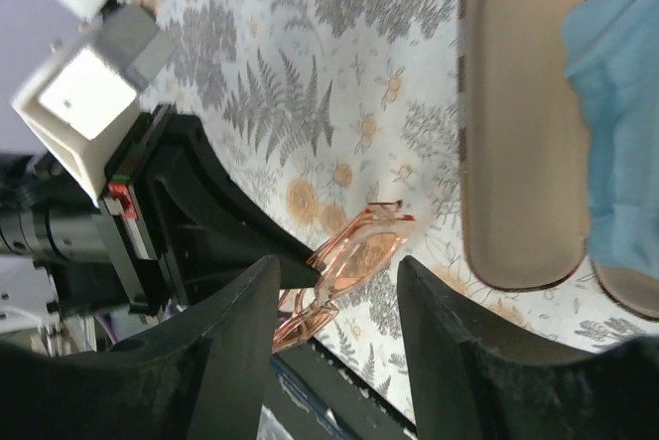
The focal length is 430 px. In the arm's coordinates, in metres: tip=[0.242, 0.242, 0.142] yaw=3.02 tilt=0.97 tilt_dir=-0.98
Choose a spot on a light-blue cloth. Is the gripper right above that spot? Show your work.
Light-blue cloth: at (628, 30)
Spot straight below the gripper: (463, 217)
Error right in the image ≈ 0.055 m
Error up in the image ≈ 0.083 m
Image right, in the arm's axes = (cos(yaw), sin(yaw)) = (cos(3.02), sin(3.02)) = (-0.993, 0.121)
Image up, in the arm's axes = (-sin(yaw), cos(yaw)) = (-0.121, -0.993)
Move = error right × image right + error up × image up = 0.055 × (-0.993, 0.121) + 0.083 × (-0.121, -0.993) = (-0.065, -0.076) m
New position = tip + move = (0.242, 0.242) + (-0.065, -0.076) = (0.177, 0.166) m
Length of the move = √((-0.065)² + (-0.076)²) = 0.100 m
Lined up (within 0.02 m)? 0.100 ≥ 0.02, so no
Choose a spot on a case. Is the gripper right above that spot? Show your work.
Case: at (523, 136)
Spot straight below the gripper: (463, 217)
Error right in the image ≈ 0.008 m
Error up in the image ≈ 0.038 m
Image right, in the arm's axes = (cos(yaw), sin(yaw)) = (cos(3.02), sin(3.02)) = (-0.993, 0.121)
Image up, in the arm's axes = (-sin(yaw), cos(yaw)) = (-0.121, -0.993)
Move = error right × image right + error up × image up = 0.008 × (-0.993, 0.121) + 0.038 × (-0.121, -0.993) = (-0.013, -0.037) m
New position = tip + move = (0.242, 0.242) + (-0.013, -0.037) = (0.229, 0.205) m
Length of the move = √((-0.013)² + (-0.037)²) = 0.039 m
Lined up (within 0.02 m)? 0.039 ≥ 0.02, so no
